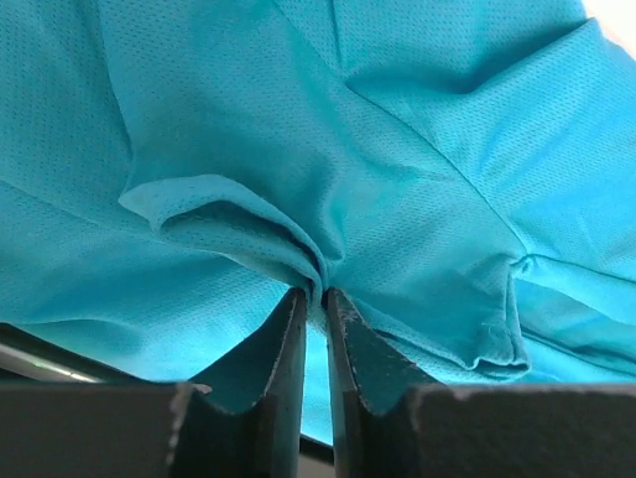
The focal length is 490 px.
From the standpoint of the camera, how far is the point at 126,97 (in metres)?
0.132

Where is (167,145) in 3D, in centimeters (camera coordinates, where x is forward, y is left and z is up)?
(14.0, 4.3, 2.7)

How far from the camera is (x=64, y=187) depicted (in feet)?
0.456

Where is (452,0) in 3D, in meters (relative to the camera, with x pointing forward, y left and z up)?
(0.136, -0.038, 0.067)

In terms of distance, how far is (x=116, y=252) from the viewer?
0.158 meters

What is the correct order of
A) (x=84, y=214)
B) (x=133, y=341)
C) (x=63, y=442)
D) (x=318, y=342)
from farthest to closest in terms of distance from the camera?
(x=318, y=342), (x=133, y=341), (x=84, y=214), (x=63, y=442)

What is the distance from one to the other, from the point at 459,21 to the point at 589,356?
185 millimetres

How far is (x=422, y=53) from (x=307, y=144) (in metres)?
0.043

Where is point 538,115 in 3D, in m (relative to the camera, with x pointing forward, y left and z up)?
(0.155, -0.071, 0.040)

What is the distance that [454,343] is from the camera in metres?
0.189

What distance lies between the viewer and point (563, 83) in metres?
0.151

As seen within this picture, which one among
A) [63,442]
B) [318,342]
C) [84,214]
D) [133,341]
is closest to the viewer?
[63,442]

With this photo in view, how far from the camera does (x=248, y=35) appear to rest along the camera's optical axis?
0.132 m

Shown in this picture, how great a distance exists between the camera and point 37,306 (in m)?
0.156

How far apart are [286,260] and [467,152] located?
0.069 meters

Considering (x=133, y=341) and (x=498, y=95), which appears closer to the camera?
(x=498, y=95)

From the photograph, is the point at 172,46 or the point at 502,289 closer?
the point at 172,46

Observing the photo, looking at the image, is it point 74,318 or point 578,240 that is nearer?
point 74,318

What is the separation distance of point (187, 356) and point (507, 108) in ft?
0.457

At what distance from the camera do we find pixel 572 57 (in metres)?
0.147

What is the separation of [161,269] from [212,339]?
0.106 feet

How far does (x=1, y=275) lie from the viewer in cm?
15.2
